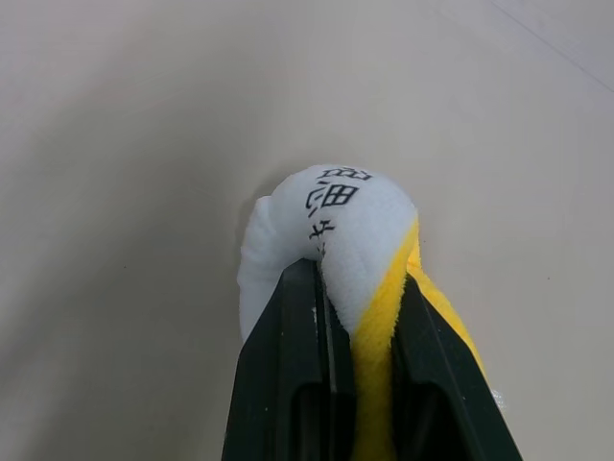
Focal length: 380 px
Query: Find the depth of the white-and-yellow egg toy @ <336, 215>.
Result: 7.5 centimeters.
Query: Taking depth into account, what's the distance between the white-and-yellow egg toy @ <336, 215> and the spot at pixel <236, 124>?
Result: 6.4 centimeters.
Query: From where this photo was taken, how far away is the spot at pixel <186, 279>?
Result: 10.3 centimeters.
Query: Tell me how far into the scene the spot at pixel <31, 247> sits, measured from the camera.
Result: 9.4 centimeters.
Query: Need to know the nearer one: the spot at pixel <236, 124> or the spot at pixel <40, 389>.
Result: The spot at pixel <40, 389>.
